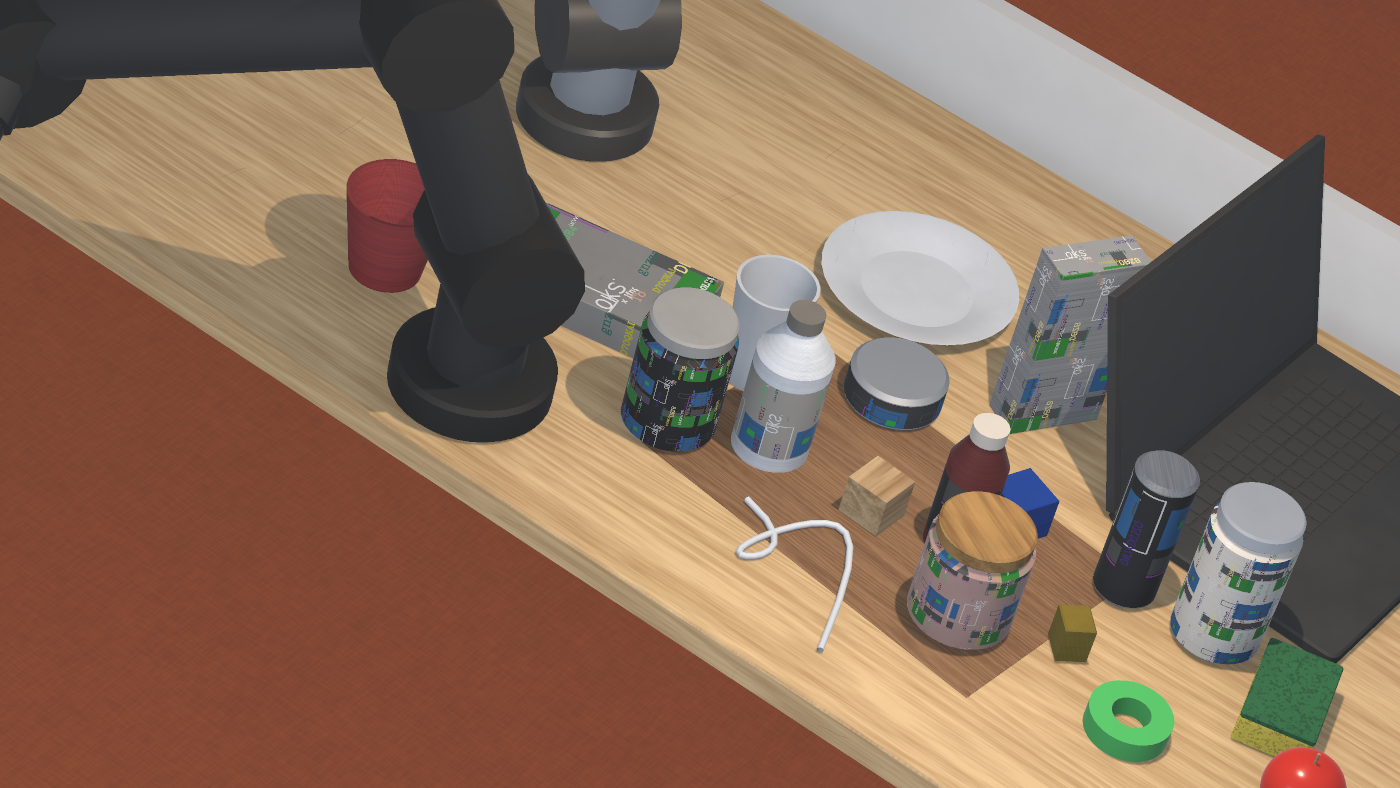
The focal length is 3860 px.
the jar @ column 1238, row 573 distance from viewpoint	3.02 metres
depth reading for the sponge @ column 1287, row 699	3.03 metres
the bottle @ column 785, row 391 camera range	3.09 metres
